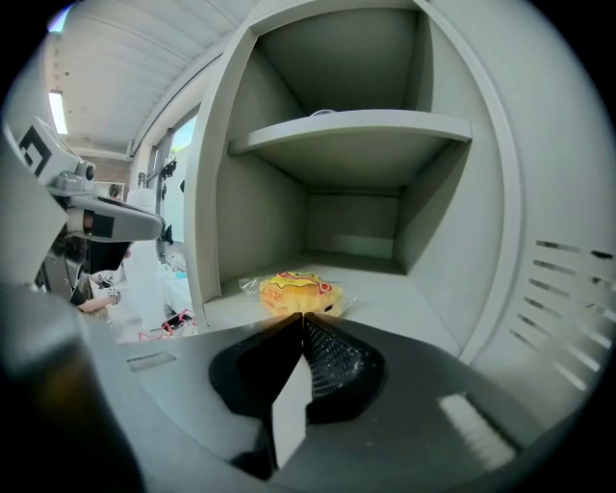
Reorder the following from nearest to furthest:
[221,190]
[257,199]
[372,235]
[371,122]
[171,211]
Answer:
[371,122], [221,190], [257,199], [372,235], [171,211]

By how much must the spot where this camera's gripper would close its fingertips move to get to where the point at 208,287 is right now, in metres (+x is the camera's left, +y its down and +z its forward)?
(0.102, -0.003, 0.035)

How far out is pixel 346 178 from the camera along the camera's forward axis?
1.072 feet

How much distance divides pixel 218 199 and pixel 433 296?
310 millimetres

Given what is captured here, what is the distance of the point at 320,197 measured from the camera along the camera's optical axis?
48.5cm

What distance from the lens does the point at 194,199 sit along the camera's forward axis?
0.392 feet

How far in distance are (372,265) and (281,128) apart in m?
0.34

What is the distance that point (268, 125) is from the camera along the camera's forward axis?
23.0 cm

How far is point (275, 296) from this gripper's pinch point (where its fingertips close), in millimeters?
36

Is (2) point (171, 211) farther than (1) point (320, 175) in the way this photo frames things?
Yes

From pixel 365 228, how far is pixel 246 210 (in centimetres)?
35.9

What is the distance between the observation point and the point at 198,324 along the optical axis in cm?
14.6

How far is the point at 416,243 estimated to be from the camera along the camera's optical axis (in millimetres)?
237

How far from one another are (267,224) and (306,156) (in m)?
0.15

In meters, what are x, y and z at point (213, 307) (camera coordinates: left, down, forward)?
(0.101, 0.071, 0.134)

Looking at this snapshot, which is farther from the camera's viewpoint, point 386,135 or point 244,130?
point 244,130

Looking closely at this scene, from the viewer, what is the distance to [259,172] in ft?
0.78

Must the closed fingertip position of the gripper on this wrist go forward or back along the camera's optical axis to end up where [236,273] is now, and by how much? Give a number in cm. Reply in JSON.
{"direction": "forward", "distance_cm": 10.9}

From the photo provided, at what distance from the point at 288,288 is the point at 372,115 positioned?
181mm

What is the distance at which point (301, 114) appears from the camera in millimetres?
346

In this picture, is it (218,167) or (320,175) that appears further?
(320,175)

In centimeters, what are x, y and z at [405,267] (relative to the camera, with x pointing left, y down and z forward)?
(-21.9, 5.5, 28.2)

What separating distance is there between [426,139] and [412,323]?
0.21 meters

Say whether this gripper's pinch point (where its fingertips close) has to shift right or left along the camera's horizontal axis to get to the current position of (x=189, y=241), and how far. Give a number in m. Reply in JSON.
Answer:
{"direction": "left", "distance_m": 0.116}

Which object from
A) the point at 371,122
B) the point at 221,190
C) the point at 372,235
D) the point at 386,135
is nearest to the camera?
the point at 371,122

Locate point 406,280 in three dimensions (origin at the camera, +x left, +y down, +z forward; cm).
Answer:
(-19.3, 7.4, 24.3)

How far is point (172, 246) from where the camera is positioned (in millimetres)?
1667
